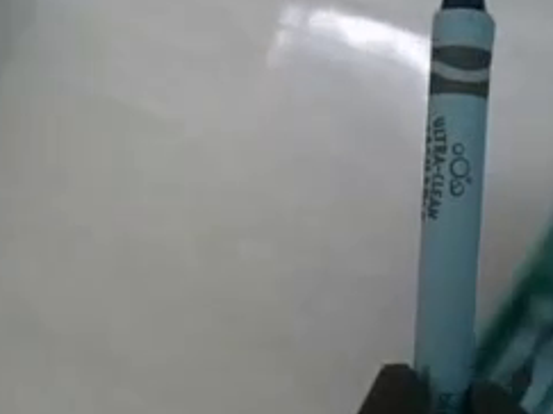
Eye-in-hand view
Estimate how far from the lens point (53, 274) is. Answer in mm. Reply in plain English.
Seen from the camera, point (53, 274) lies at a depth of 219 mm.
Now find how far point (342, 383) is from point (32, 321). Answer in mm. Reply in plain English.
As the crow flies, point (32, 321) to point (342, 383) is 91 mm.
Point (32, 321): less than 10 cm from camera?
no
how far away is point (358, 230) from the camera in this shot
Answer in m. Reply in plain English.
In camera coordinates, point (358, 230) has a depth of 0.200 m.
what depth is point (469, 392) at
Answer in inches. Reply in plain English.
Along the camera's viewing axis, point (469, 392) is 3.7 in out.
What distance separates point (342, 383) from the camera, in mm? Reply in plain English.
The depth of point (342, 383) is 200 mm.
